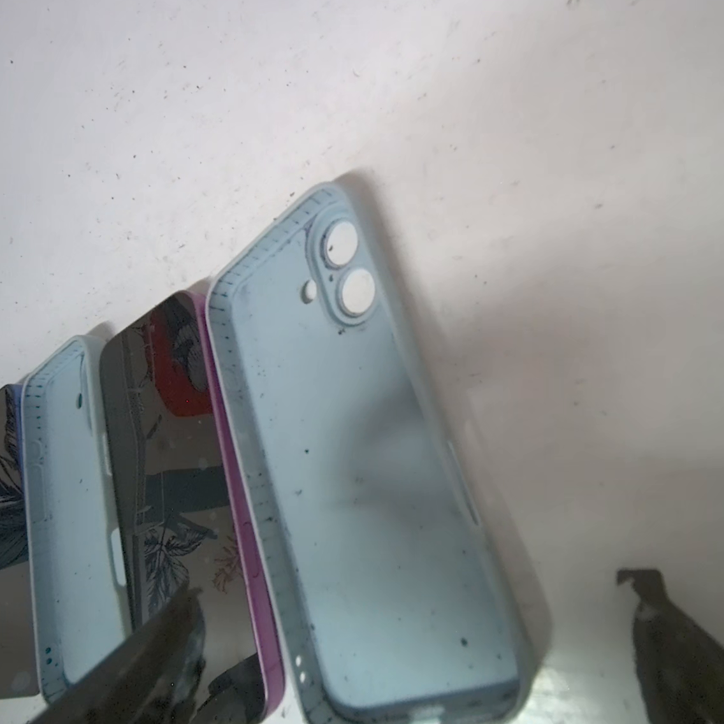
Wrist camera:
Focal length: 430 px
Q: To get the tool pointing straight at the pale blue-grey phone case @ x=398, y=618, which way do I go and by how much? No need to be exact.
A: The alignment correction needed for the pale blue-grey phone case @ x=398, y=618 in the gripper frame is 5 millimeters to the left and 31 millimeters down.
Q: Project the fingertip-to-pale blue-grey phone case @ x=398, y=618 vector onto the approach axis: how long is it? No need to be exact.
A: Measured along the approach axis, the fingertips are short of the pale blue-grey phone case @ x=398, y=618 by 20 millimeters.
